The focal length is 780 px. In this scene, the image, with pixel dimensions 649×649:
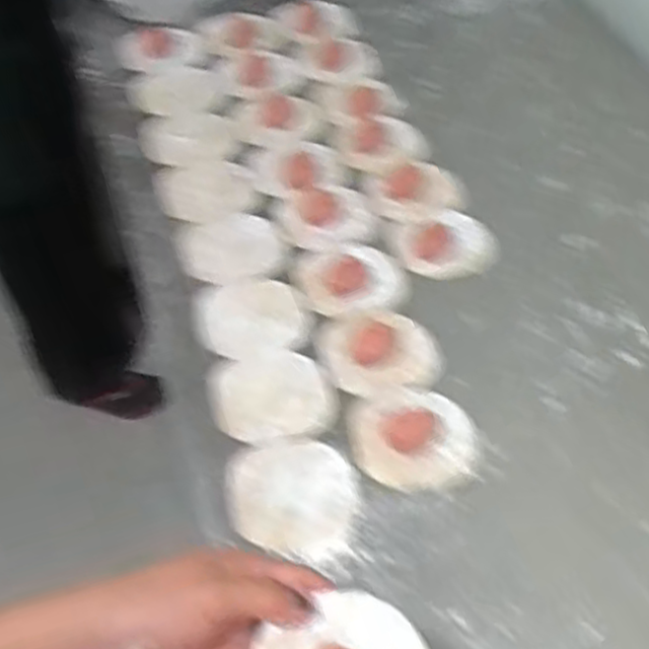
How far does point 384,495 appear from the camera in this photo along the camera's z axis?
55.9 centimetres

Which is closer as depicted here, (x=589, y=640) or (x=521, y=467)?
(x=589, y=640)

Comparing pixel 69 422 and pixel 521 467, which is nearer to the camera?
pixel 521 467

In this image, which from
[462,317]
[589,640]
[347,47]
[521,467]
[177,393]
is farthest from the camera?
[177,393]

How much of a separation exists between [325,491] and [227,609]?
18.8 cm

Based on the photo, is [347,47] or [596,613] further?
[347,47]

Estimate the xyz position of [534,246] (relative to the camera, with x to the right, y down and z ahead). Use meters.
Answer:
(0.190, -0.070, 0.698)

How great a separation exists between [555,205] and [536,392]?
210mm

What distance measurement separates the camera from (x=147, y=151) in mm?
783

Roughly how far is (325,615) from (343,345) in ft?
0.878

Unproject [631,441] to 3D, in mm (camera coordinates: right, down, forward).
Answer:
(232, 88, 586)

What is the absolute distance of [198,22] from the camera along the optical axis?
36.19 inches

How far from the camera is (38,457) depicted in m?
1.745

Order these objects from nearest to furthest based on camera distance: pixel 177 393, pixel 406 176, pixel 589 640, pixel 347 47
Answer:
pixel 589 640 < pixel 406 176 < pixel 347 47 < pixel 177 393

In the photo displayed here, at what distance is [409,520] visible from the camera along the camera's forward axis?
54.7 cm

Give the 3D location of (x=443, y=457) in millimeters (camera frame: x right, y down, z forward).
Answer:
(87, 97, 571)

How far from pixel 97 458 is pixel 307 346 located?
3.931 ft

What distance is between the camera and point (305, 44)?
891mm

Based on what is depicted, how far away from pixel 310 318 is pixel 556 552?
0.263 meters

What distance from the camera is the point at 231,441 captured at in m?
0.590

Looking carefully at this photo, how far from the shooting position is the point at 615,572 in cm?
52.5

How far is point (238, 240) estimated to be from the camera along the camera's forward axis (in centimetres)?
71.2

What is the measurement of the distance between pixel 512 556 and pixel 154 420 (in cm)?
117.4
